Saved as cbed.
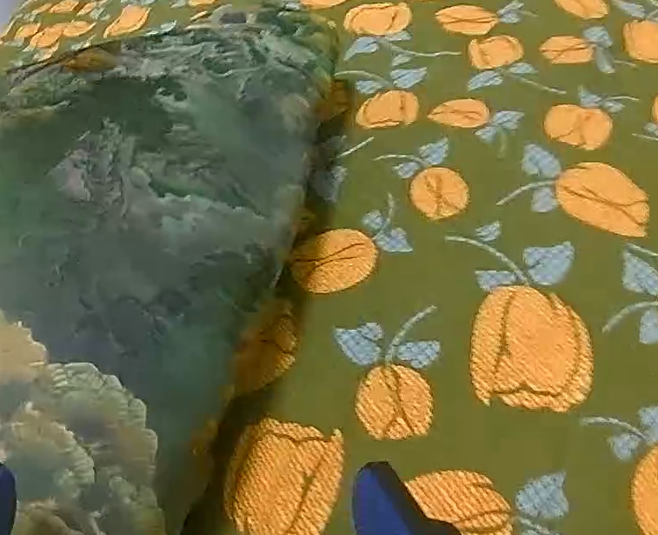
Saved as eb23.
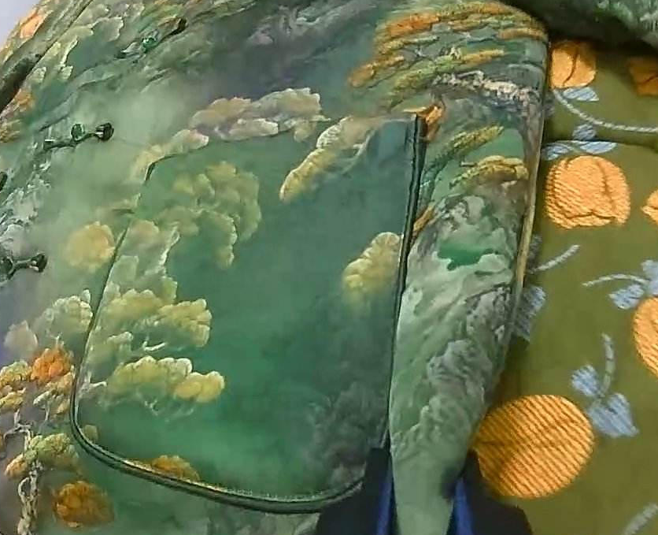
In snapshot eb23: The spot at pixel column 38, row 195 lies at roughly 27.0 centimetres from the camera.
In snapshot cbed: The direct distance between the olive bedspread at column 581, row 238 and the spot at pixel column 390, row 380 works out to 9.8 centimetres.
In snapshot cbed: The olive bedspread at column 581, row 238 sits 20.1 centimetres from the camera.
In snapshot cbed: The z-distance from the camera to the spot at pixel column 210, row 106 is 20.5 centimetres.
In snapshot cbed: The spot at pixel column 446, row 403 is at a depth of 17.6 centimetres.
